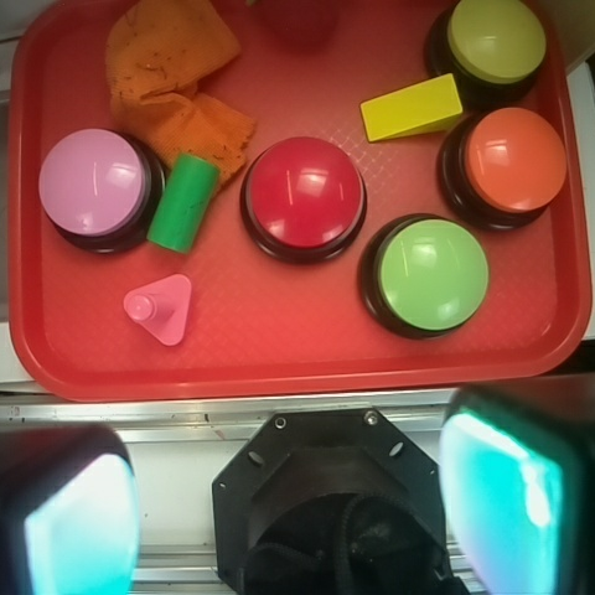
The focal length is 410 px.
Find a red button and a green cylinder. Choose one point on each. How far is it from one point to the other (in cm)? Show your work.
Red button: at (304, 196), depth ≈ 26.3 cm
Green cylinder: at (184, 201), depth ≈ 26.4 cm
Gap across the image ≈ 7.8 cm
Depth gap = 26.4 − 26.3 = 0.1 cm
Total distance = √(gap across the image² + depth gap²) = √(7.8² + 0.1²) = 7.8 cm
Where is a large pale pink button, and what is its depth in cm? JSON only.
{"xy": [97, 186], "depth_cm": 26.0}
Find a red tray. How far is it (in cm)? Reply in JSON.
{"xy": [289, 352], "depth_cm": 29.4}
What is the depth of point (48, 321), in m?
0.289
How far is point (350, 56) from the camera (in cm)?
30.6
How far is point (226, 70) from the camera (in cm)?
30.2
